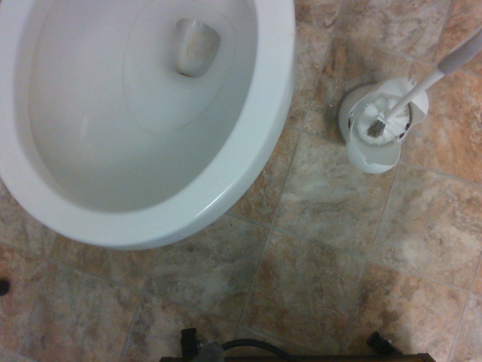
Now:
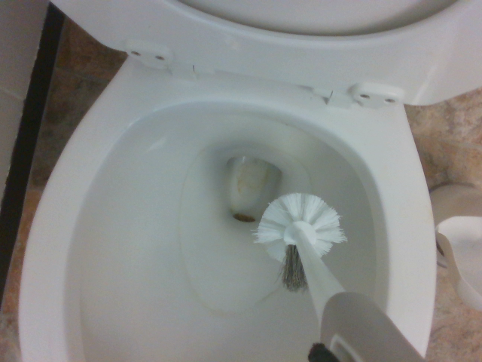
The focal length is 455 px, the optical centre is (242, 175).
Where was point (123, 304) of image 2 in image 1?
[65, 98]
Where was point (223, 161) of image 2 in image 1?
[172, 20]
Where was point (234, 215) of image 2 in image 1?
[179, 72]
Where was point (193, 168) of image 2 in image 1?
[144, 17]
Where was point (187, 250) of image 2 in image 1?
[129, 83]
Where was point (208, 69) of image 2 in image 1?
out of view
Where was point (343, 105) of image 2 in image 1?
out of view
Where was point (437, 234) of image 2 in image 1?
[350, 120]
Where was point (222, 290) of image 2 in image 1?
[153, 118]
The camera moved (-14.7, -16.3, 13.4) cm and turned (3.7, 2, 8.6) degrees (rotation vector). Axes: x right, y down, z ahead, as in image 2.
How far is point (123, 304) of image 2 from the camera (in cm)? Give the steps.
Same point in image 1: (65, 98)
Lens distortion: small
Corrected for the turn = (65, 98) rotated by (-3.7, -2, -8.6) degrees = (40, 156)
Shift in y = 156 − 304 = -148 px
Pixels from centre = 156 − 175 = -19 px
Depth = (focal length × move down − pixels from centre × move ahead) / shift = (455 × (-16.3) − (-19) × 13.4) / (-148) = (-7416.5 − (-254.6)) / (-148) = -7161.9 / (-148) = 48.4 cm
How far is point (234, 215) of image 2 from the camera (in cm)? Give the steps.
Same point in image 1: (179, 72)
Lens distortion: small
Corrected for the turn = (179, 72) rotated by (-3.7, -2, -8.6) degrees = (151, 114)
Shift in y = 114 − 215 = -101 px
Pixels from centre = 114 − 175 = -61 px
Depth = (focal length × move down − pixels from centre × move ahead) / shift = (455 × (-16.3) − (-61) × 13.4) / (-101) = (-7416.5 − (-817.4)) / (-101) = -6599.1 / (-101) = 65.3 cm
